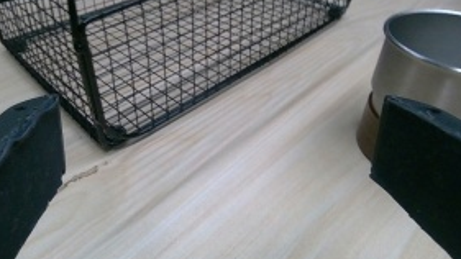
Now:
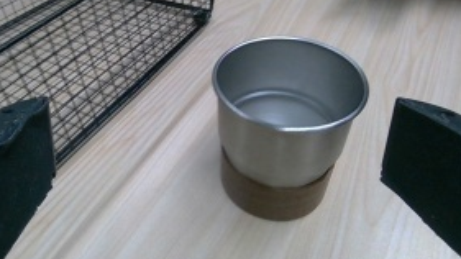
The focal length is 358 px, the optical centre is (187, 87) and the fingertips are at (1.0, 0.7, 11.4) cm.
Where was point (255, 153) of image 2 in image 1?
[418, 98]
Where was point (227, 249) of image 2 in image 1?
[367, 193]
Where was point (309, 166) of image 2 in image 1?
out of view
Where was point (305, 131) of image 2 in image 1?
out of view
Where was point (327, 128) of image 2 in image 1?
out of view
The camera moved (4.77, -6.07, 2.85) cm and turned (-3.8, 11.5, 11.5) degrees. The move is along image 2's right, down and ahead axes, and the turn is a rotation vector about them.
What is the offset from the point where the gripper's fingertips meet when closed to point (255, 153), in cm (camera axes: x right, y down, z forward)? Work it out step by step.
In image 1: (418, 98)
Lens distortion: small
Corrected for the turn = (418, 98) rotated by (3.8, -11.5, -11.5) degrees = (323, 39)
Parallax in y = 39 - 153 = -114 px
Pixels from centre = 39 - 87 = -48 px
Depth = (focal length · move down - pixels from centre · move ahead) / parallax = (358 · (-6.07) - (-48) · 2.85) / (-114) = (-2173.06 - (-136.8)) / (-114) = -2036.26 / (-114) = 17.9 cm
Right of the camera = (x - centre x) · depth / focal length = (255 - 187) · 17.9 / 358 = 3.4 cm
Down from the camera = (y - centre y) · depth / focal length = (153 - 87) · 17.9 / 358 = 3.3 cm
From the fingertips = (right, down, depth) - fingertips = (3.4, 3.3, 17.9) - (1.0, 0.7, 11.4) = (2.4, 2.6, 6.5) cm
Would the fingertips close on that exact spot? no
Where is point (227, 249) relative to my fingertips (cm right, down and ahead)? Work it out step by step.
In image 1: (367, 193)
Lens distortion: small
Corrected for the turn = (367, 193) rotated by (3.8, -11.5, -11.5) degrees = (296, 133)
Parallax in y = 133 - 249 = -116 px
Pixels from centre = 133 - 87 = 46 px
Depth = (focal length · move down - pixels from centre · move ahead) / parallax = (358 · (-6.07) - 46 · 2.85) / (-116) = (-2173.06 - 131.1) / (-116) = -2304.16 / (-116) = 19.9 cm
Right of the camera = (x - centre x) · depth / focal length = (227 - 187) · 19.9 / 358 = 2.2 cm
Down from the camera = (y - centre y) · depth / focal length = (249 - 87) · 19.9 / 358 = 9.0 cm
From the fingertips = (right, down, depth) - fingertips = (2.2, 9.0, 19.9) - (1.0, 0.7, 11.4) = (1.2, 8.3, 8.5) cm
Would the fingertips close on that exact spot? no
